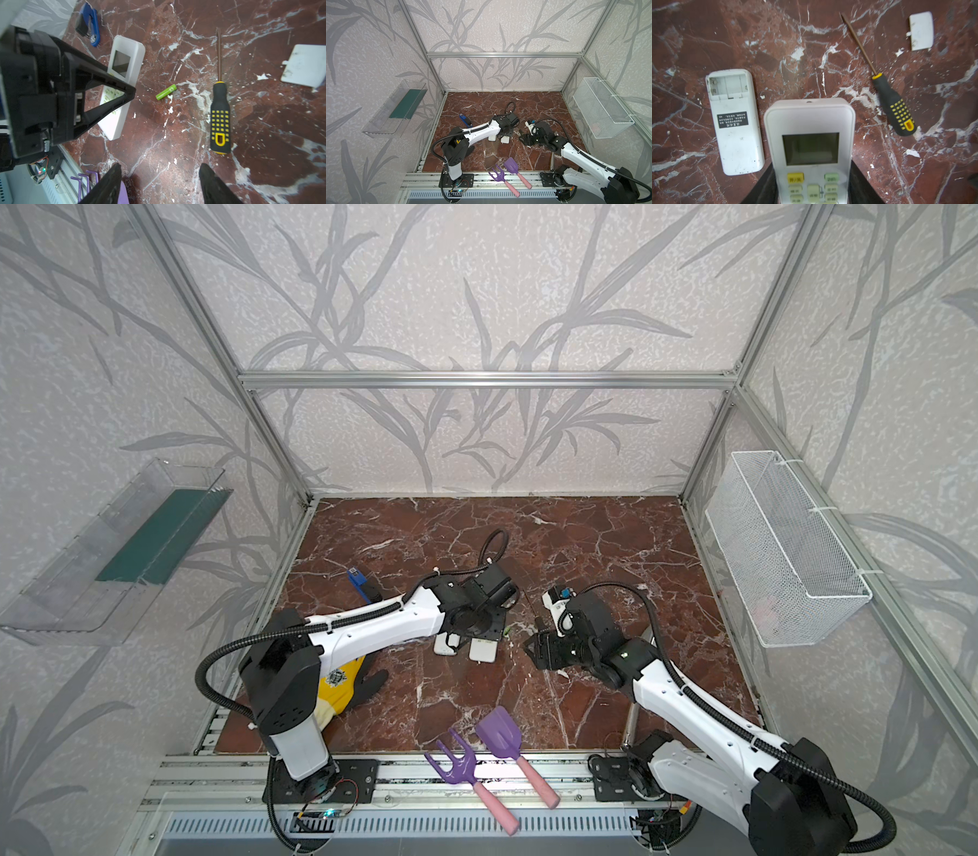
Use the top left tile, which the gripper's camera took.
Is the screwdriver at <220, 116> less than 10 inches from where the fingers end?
Yes
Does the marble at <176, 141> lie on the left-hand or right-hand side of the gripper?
The marble at <176, 141>? right.
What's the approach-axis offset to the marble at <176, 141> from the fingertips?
8.9 centimeters in the pointing direction.
